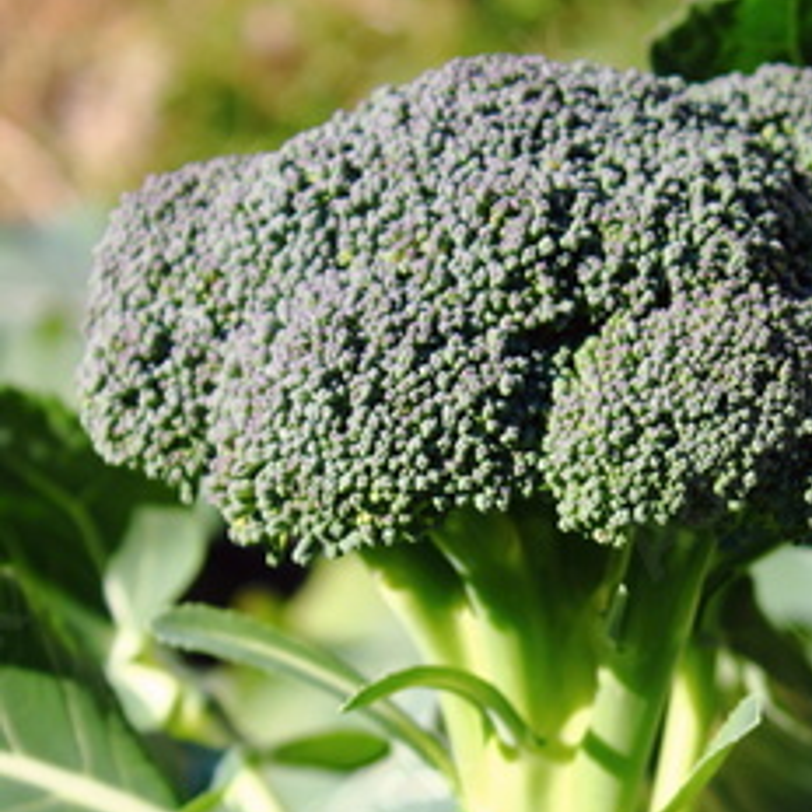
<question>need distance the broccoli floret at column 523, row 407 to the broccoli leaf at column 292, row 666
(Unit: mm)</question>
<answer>71</answer>
